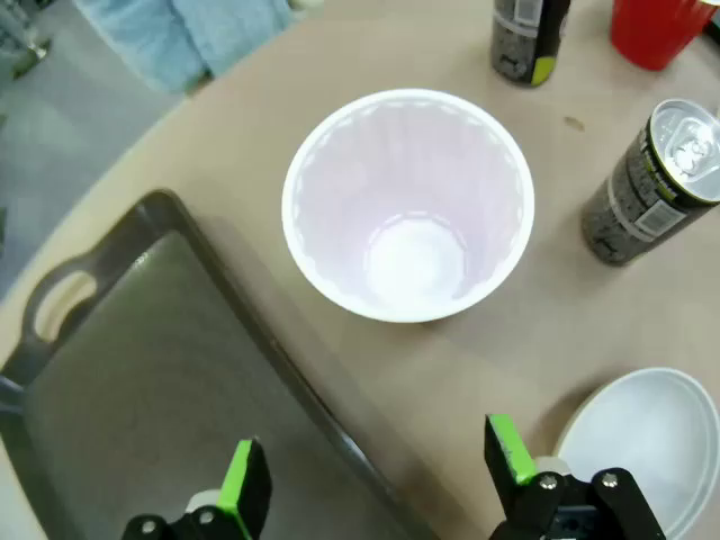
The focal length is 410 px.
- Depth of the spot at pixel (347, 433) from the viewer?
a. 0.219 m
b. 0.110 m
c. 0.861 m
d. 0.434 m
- a. 0.219 m
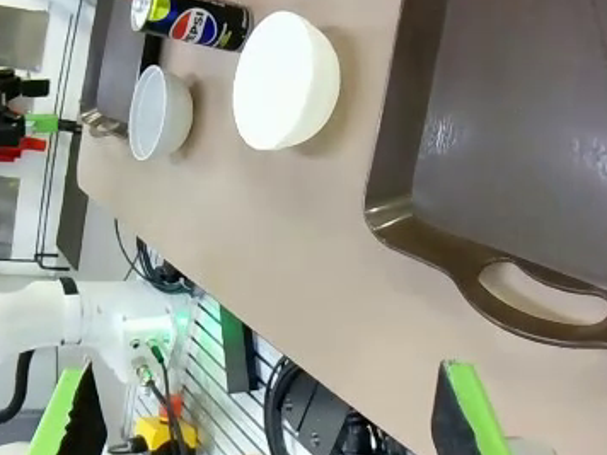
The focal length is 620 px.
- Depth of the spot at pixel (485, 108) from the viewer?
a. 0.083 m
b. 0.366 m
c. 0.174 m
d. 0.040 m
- b. 0.366 m
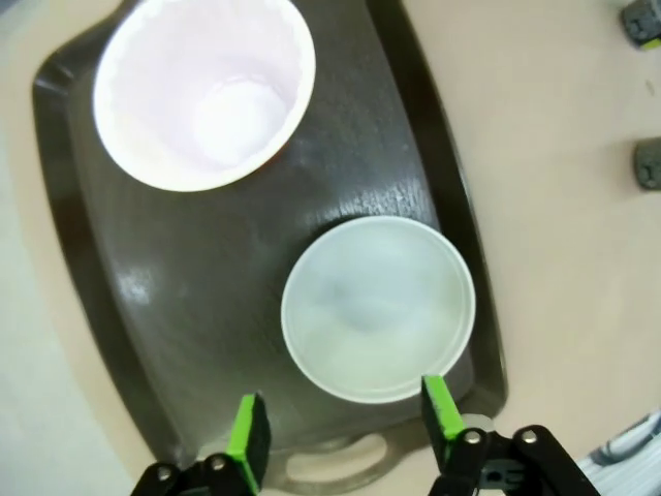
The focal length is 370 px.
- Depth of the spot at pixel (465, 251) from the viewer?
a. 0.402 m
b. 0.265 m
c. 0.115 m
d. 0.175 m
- b. 0.265 m
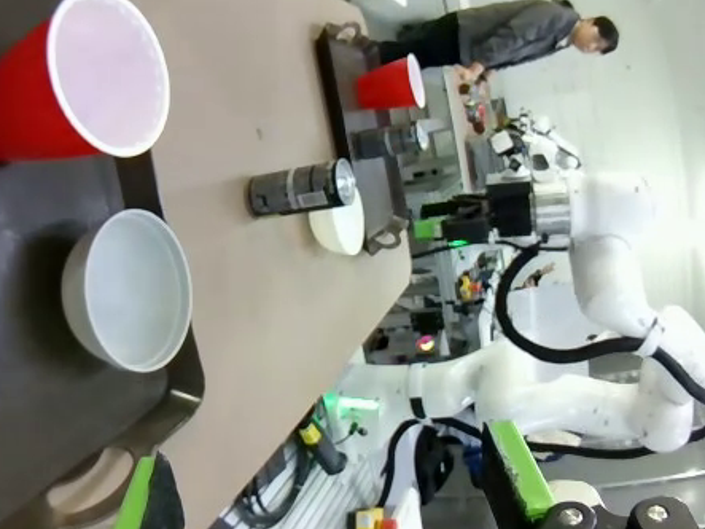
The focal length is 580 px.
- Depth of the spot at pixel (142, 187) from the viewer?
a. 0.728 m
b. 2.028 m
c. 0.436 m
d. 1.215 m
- c. 0.436 m
